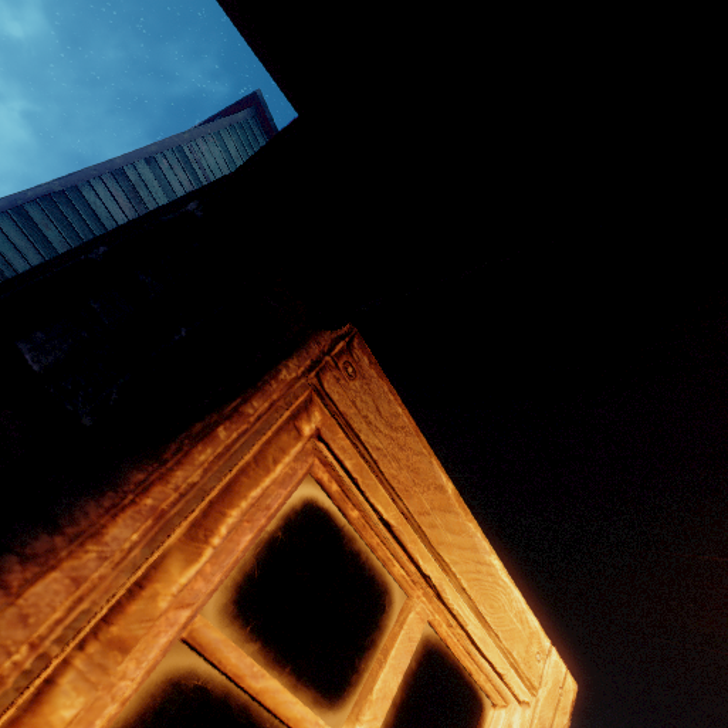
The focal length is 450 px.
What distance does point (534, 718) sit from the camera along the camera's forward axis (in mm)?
1146

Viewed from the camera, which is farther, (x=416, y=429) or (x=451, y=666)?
(x=451, y=666)

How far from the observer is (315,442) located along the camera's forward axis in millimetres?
806

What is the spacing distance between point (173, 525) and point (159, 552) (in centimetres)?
4

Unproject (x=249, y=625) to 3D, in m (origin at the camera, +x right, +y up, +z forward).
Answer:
(-1.00, -2.30, 3.86)

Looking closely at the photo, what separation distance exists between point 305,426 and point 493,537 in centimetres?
404

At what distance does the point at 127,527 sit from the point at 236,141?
1057 centimetres

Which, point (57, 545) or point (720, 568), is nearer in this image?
point (57, 545)

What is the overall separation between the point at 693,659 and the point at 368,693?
184 inches

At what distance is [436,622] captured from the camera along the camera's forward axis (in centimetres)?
96

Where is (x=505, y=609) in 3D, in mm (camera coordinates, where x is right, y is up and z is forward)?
(374, -649, 1128)

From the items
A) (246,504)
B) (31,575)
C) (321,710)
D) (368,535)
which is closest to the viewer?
(31,575)

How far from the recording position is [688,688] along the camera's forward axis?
4072 mm

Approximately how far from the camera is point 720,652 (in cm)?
353

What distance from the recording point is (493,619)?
1.08m

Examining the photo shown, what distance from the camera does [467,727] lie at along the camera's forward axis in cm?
575

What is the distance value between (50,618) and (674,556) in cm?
395

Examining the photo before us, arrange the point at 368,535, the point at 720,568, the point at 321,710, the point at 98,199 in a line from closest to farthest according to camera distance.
1. the point at 368,535
2. the point at 720,568
3. the point at 321,710
4. the point at 98,199

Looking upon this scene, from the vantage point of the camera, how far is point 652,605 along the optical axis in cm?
362

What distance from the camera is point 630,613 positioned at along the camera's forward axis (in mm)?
3839

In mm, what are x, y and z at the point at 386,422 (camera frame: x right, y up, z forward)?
(49, -124, 924)

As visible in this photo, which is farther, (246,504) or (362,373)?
(362,373)

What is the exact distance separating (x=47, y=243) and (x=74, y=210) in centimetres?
69
